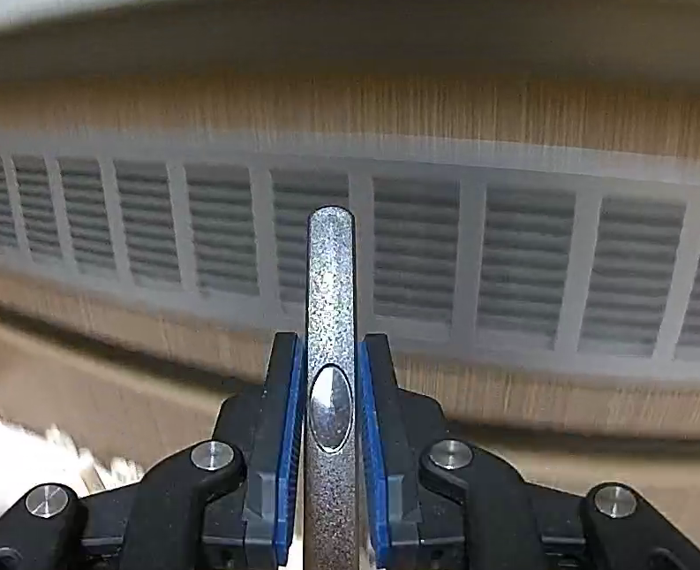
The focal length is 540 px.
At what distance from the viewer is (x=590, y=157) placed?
153 millimetres

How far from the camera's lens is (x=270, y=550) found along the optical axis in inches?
2.84

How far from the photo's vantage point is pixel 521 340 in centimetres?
18.7

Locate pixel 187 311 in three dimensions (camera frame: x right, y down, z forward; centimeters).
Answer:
(-7.1, 1.3, 23.2)

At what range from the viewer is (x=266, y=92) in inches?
6.97

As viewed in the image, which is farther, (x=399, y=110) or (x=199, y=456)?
(x=399, y=110)

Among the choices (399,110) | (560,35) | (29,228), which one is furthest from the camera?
(29,228)

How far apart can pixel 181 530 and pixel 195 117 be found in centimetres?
15.9

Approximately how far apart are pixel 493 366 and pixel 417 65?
110mm

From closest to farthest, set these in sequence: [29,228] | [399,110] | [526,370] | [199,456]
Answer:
[199,456] < [399,110] < [526,370] < [29,228]

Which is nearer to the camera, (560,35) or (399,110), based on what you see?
(560,35)

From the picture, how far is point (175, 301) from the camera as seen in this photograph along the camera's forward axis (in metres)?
0.232

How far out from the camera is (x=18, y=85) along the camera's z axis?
21.2 centimetres

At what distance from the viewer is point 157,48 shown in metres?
0.182

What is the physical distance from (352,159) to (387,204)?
19mm

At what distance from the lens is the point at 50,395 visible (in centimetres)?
31.3

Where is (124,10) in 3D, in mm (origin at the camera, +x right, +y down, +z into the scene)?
(-82, -97, 165)

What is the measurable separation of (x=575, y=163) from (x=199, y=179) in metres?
0.136

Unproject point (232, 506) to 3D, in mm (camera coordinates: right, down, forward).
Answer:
(-17, 34, 77)

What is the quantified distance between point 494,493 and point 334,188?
0.423 feet

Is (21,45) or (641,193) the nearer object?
(641,193)

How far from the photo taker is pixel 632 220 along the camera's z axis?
0.157 metres
